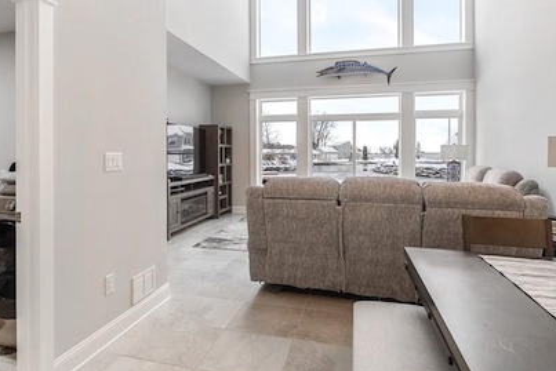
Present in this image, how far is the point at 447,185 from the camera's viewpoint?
266cm

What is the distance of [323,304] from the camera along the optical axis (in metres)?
2.84

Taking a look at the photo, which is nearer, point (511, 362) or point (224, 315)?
point (511, 362)

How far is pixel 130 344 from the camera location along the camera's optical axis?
84.6 inches

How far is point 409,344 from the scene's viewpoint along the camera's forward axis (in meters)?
1.40

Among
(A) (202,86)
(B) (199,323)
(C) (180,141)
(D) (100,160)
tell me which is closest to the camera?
(D) (100,160)

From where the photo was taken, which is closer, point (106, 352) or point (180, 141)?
point (106, 352)

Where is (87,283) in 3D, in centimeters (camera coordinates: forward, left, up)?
(194, 107, -54)

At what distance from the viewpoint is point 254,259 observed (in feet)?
9.72

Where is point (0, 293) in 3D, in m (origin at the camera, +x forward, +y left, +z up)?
(2.00, 1.63, -0.63)

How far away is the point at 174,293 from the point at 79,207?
4.39 ft

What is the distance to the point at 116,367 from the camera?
191 cm

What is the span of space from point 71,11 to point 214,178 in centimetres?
463

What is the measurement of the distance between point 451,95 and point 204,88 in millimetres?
4574

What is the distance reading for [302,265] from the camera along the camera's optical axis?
2.87m

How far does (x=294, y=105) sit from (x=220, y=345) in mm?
5624

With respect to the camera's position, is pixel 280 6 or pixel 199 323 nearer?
pixel 199 323

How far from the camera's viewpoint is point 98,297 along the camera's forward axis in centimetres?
204

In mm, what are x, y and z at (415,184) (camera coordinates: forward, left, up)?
(2679, -979, 15)

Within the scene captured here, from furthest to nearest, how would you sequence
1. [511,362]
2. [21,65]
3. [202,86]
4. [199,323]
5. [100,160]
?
[202,86], [199,323], [100,160], [21,65], [511,362]

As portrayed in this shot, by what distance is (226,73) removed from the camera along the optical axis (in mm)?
6091

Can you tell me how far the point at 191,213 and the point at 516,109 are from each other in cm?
451

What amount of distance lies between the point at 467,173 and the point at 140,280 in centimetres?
527
